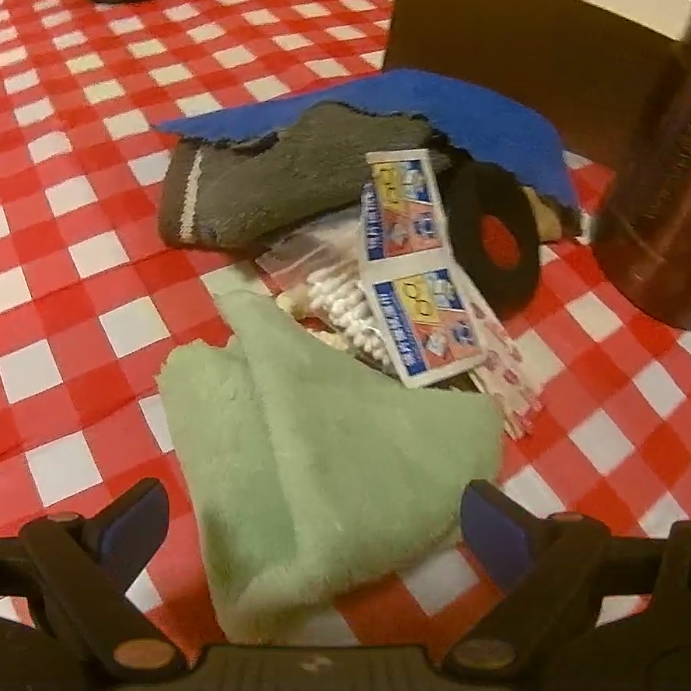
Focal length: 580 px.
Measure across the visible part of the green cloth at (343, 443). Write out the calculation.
Physical size ≈ 11.7 cm
Edges: (187, 483), (495, 406)
Size in pixels = √((495 - 187)² + (483 - 406)²) = 317 px
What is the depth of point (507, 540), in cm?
11.0
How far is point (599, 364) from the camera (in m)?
0.282
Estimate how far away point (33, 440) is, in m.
0.226
